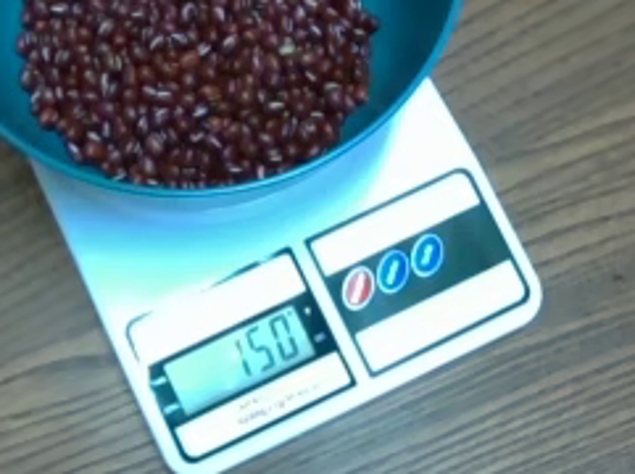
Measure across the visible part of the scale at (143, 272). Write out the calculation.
Actual span ≈ 15.2 cm
Opposite edges: (107, 331), (472, 154)
Apparent span = √((472 − 107)² + (331 − 154)²) = 406 px
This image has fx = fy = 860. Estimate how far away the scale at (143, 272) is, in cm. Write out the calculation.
Distance from the camera = focal length × actual span ÷ apparent span = 860 × 15.2 ÷ 406 = 32.2 cm
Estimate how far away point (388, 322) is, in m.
0.313
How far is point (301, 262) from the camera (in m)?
0.316
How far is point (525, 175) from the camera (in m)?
0.343
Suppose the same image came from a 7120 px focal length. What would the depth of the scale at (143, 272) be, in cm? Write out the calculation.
Distance from the camera = focal length × actual span ÷ apparent span = 7120 × 15.2 ÷ 406 = 266.6 cm
